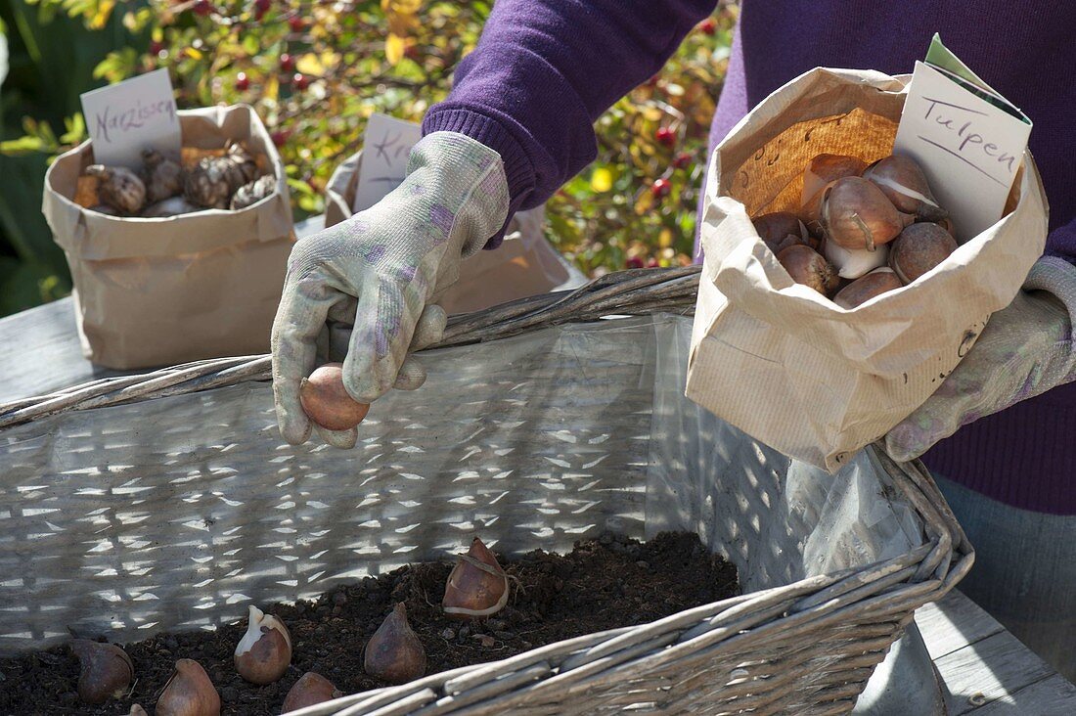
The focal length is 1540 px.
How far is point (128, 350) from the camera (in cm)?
112.1
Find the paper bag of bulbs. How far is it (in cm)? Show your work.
Pixel: (824, 279)
Opposite edges: (797, 457), (884, 75)
Size in pixels = sqrt((884 - 797)^2 + (457 - 75)^2) = 392 px
Physical size ≈ 18.4 cm
Distance = focal length * physical size / size in pixels = 1540 * 18.4 / 392 = 72.3 cm
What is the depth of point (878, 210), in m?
0.74
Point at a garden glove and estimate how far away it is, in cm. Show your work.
Pixel: (384, 278)
Opposite edges: (279, 420), (483, 147)
Size in pixels = sqrt((483 - 279)^2 + (420 - 147)^2) = 341 px
Physical size ≈ 18.6 cm
Distance = focal length * physical size / size in pixels = 1540 * 18.6 / 341 = 84.0 cm
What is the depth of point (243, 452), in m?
0.89
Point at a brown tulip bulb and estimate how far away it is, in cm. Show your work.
Pixel: (860, 214)
Opposite edges: (822, 199), (900, 232)
Size in pixels = sqrt((900 - 822)^2 + (232 - 199)^2) = 85 px
Physical size ≈ 4.1 cm
Distance = focal length * physical size / size in pixels = 1540 * 4.1 / 85 = 74.3 cm
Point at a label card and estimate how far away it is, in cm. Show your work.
Pixel: (962, 147)
Opposite edges: (923, 63), (994, 222)
Size in pixels = sqrt((994 - 923)^2 + (222 - 63)^2) = 174 px
Physical size ≈ 8.4 cm
Distance = focal length * physical size / size in pixels = 1540 * 8.4 / 174 = 74.3 cm
